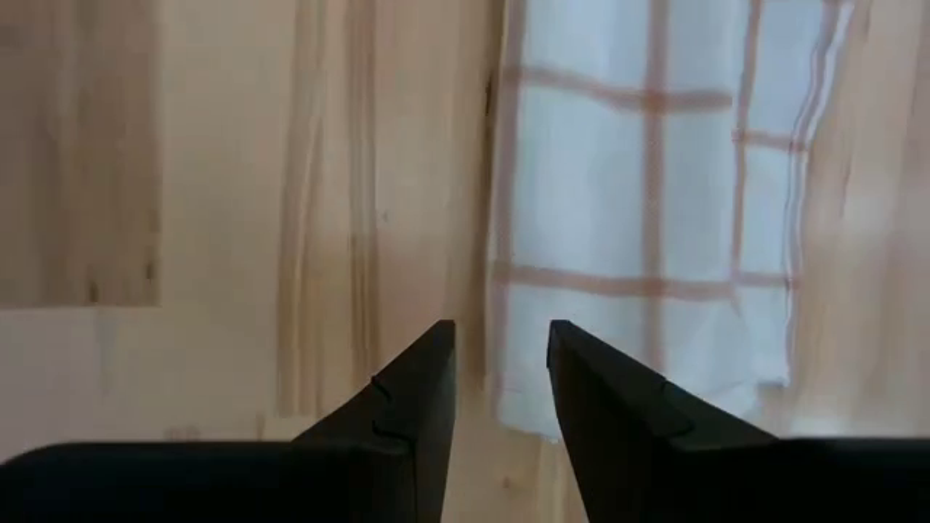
> In this wrist-cam shot, is the cloth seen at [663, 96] right of the fingers?
Yes
> gripper pushed 7 cm where it points... still short of the cloth?
Yes
> In the wrist cam, what up/down offset separates the end effector's pointing axis from the cloth? (Unit: cm)
In the end effector frame, the vertical misalignment between the approach axis and the cloth is 5.3 cm up.
